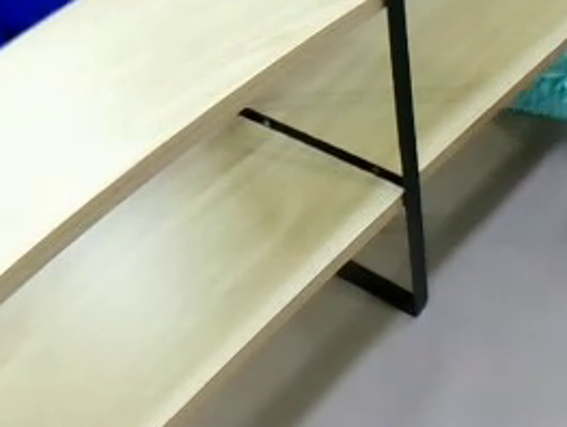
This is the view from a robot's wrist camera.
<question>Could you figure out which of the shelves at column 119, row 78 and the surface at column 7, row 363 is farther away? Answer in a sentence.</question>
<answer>In this photo, of the shelves at column 119, row 78 and the surface at column 7, row 363, the more distant one is the surface at column 7, row 363.</answer>
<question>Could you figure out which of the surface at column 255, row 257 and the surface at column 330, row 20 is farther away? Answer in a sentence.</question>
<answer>Between the surface at column 255, row 257 and the surface at column 330, row 20, the greater distance from the camera belongs to the surface at column 255, row 257.</answer>
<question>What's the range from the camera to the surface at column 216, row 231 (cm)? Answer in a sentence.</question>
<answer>The range from the camera to the surface at column 216, row 231 is 61.4 cm.</answer>
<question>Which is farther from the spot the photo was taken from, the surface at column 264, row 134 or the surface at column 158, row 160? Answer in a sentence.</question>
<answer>Between the surface at column 158, row 160 and the surface at column 264, row 134, the one that lies farther from the camera is the surface at column 264, row 134.</answer>
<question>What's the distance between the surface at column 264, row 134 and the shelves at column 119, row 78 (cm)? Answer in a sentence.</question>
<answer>A string stretched from the surface at column 264, row 134 to the shelves at column 119, row 78 would measure 24.5 cm.</answer>
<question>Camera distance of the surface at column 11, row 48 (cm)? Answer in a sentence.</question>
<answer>From where the picture was taken, the surface at column 11, row 48 is about 52.6 cm away.</answer>
